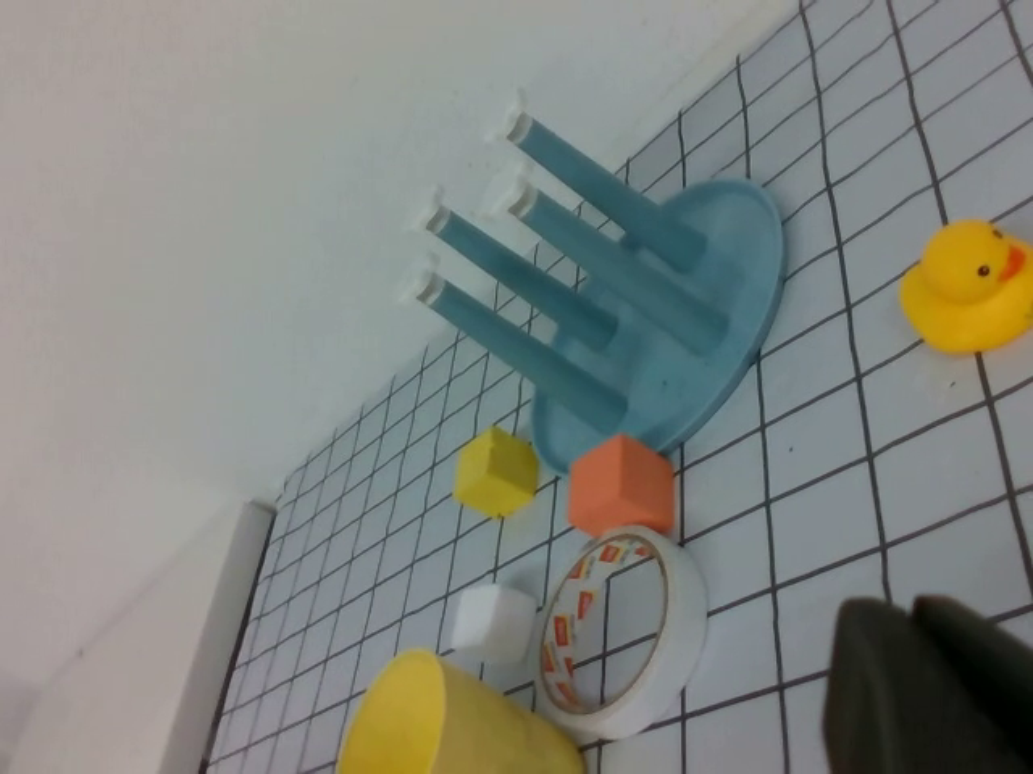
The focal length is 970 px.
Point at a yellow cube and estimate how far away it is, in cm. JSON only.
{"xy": [496, 471], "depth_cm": 48.3}
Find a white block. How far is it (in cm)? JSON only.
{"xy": [493, 628], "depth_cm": 43.3}
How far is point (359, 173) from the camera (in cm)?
62.3
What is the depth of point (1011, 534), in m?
0.29
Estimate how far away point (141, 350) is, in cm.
74.0
